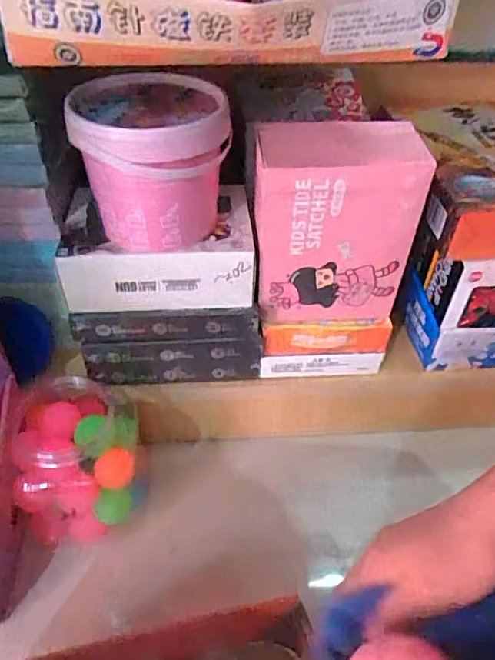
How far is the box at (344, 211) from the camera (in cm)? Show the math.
Edges: (344, 121), (344, 321)
True size ≈ 19.2 cm
Size in pixels = 321 − 121 = 200 px
Focal length ≈ 530 px
Distance = focal length × true size / size in pixels = 530 × 19.2 / 200 = 50.9 cm
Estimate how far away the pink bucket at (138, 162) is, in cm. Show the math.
Edges: (148, 72), (148, 253)
True size ≈ 16.0 cm
Size in pixels = 253 − 72 = 181 px
Distance = focal length × true size / size in pixels = 530 × 16.0 / 181 = 46.9 cm
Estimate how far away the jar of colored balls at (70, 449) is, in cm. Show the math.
Edges: (78, 376), (78, 541)
True size ≈ 17.4 cm
Size in pixels = 541 − 376 = 165 px
Distance = focal length × true size / size in pixels = 530 × 17.4 / 165 = 55.9 cm
